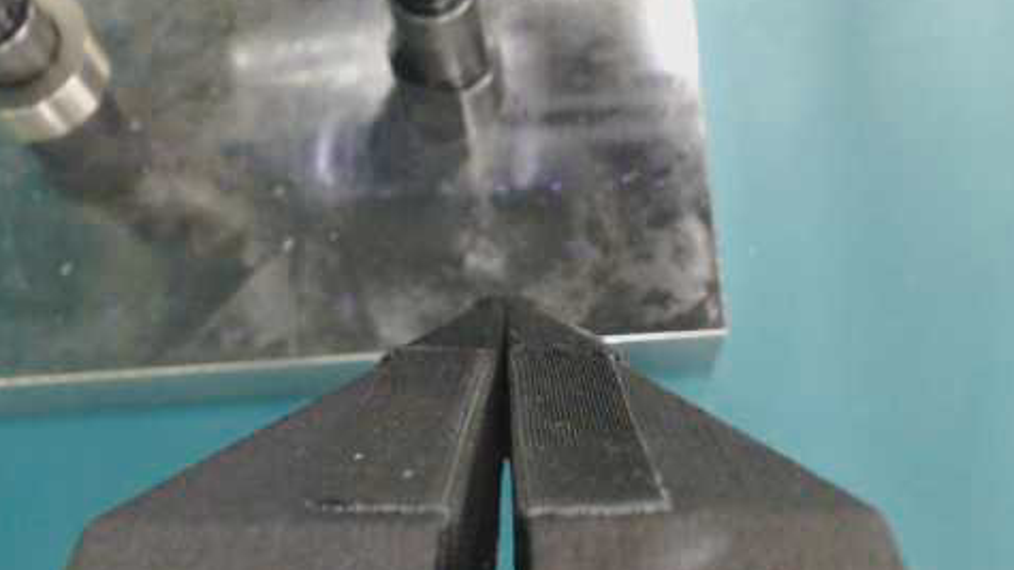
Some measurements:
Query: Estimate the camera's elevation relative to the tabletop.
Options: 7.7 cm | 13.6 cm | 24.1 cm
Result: 24.1 cm
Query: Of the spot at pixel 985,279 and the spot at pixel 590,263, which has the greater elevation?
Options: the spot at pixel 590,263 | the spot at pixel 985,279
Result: the spot at pixel 590,263
